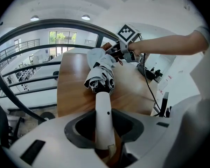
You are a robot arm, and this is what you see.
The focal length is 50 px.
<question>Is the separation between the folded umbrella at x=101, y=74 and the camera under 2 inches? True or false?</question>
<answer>False.</answer>
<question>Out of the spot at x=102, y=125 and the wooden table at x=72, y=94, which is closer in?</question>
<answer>The spot at x=102, y=125.</answer>
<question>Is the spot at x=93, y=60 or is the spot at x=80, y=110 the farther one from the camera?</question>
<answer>The spot at x=93, y=60.</answer>
